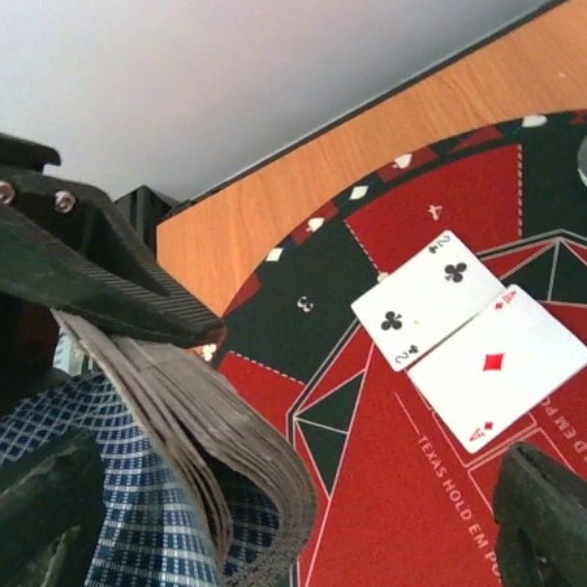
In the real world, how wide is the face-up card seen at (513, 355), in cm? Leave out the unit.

5.9

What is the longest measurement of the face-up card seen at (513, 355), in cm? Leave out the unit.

8.6

